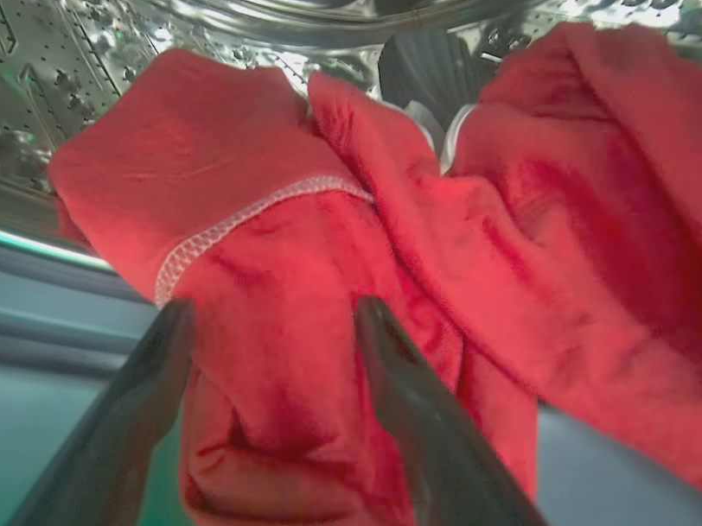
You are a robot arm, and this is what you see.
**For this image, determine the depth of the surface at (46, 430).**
10.1 centimeters

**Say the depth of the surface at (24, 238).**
11.8 centimeters

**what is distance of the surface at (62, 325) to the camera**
11.8 centimeters

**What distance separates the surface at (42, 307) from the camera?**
11.6 centimeters

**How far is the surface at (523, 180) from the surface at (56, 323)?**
15.0 centimeters

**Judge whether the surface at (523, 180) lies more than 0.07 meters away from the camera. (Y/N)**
Y

